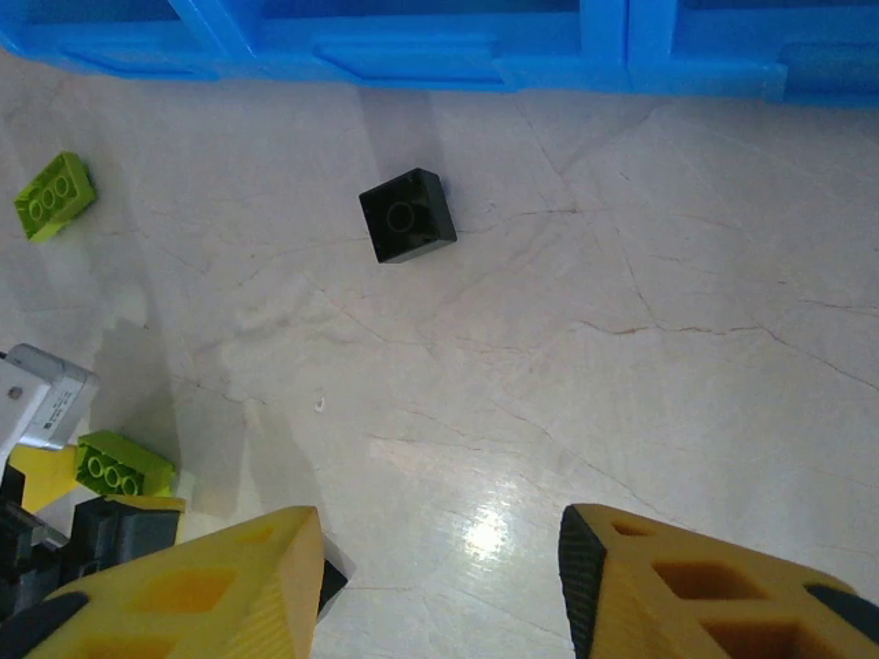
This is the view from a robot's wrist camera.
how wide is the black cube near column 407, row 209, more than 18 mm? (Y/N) Y
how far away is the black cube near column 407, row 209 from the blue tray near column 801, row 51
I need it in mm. They're about 141 mm apart.
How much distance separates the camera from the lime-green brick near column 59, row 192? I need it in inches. I'd say 13.4 in.
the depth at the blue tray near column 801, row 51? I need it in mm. The blue tray near column 801, row 51 sits about 140 mm away.
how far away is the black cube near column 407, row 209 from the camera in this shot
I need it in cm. Maybe 22.9 cm.
